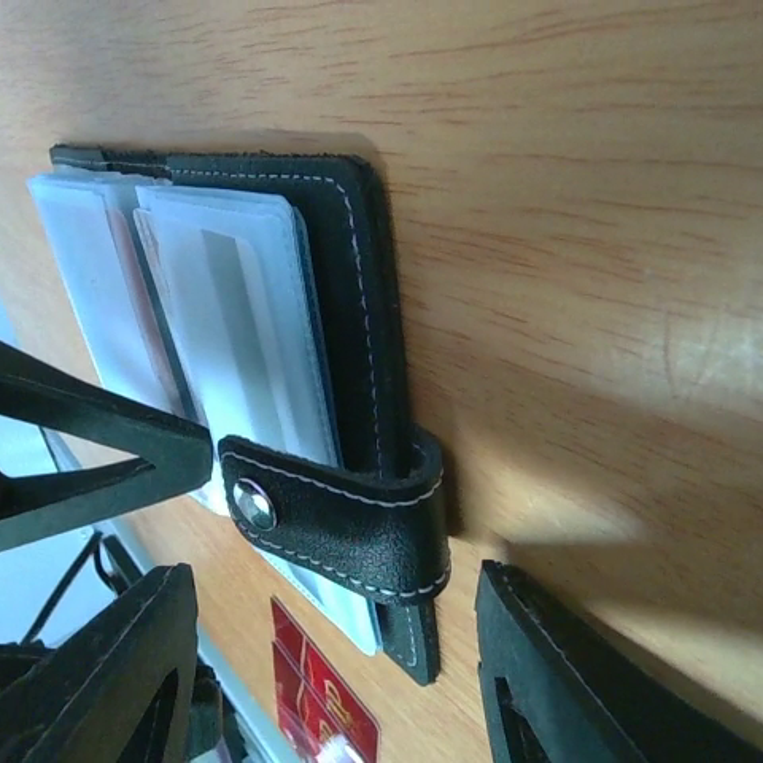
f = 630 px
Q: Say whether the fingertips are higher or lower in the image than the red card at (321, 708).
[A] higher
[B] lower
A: A
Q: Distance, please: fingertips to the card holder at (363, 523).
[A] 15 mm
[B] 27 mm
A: A
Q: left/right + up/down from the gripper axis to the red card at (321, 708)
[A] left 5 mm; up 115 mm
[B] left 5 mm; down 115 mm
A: B
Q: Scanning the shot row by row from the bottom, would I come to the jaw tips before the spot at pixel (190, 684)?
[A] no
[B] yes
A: A
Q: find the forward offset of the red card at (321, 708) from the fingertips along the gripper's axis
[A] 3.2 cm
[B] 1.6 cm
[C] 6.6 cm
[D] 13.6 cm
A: C
